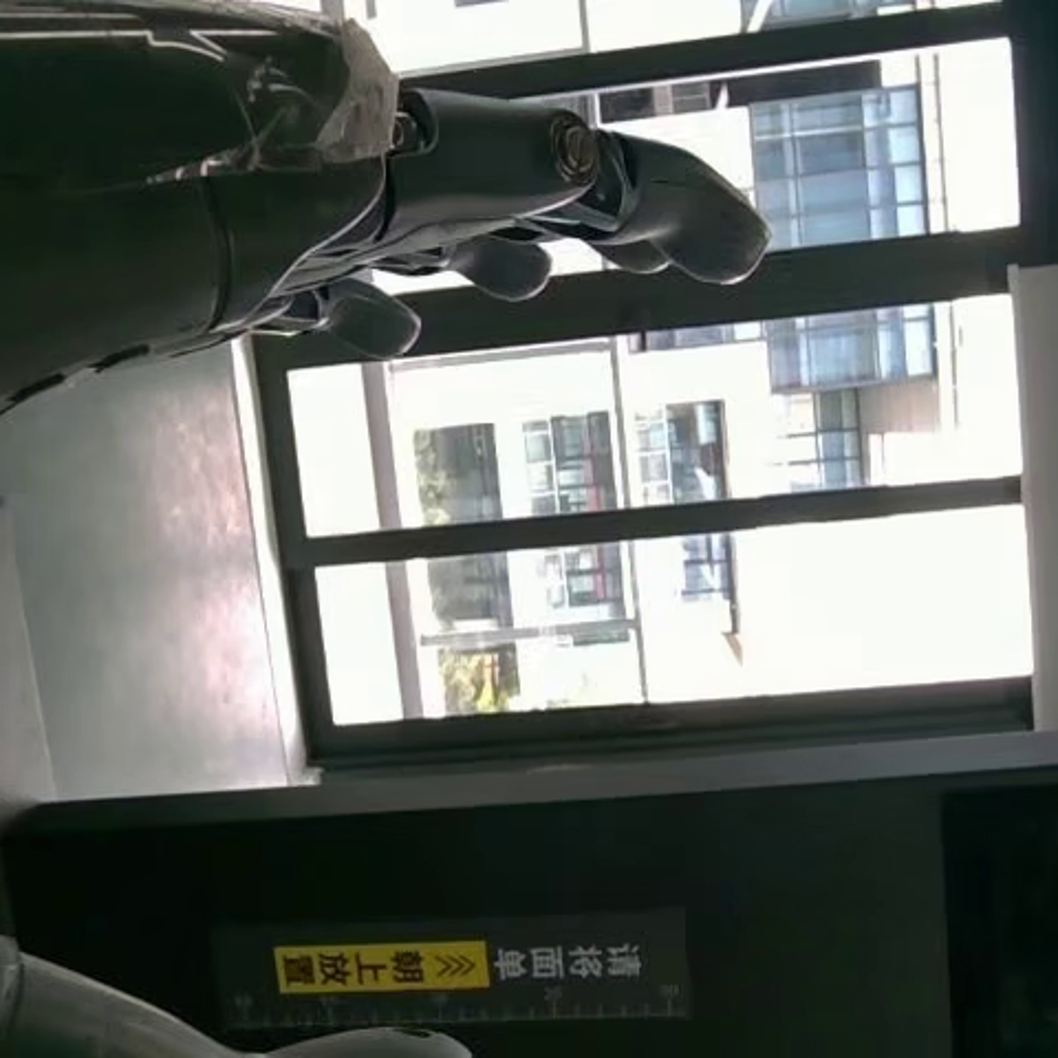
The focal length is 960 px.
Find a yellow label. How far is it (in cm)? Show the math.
Position in the image: (446, 964)
Edges: (277, 971), (488, 964)
Span in pixels = √((488 - 277)² + (971 - 964)²) = 211 px
Actual span ≈ 8.1 cm
Depth = focal length · actual span / span in pixels = 960 · 8.1 / 211 = 36.9 cm
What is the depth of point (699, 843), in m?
0.333
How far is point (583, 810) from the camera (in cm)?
33.7
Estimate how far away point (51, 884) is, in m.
0.365
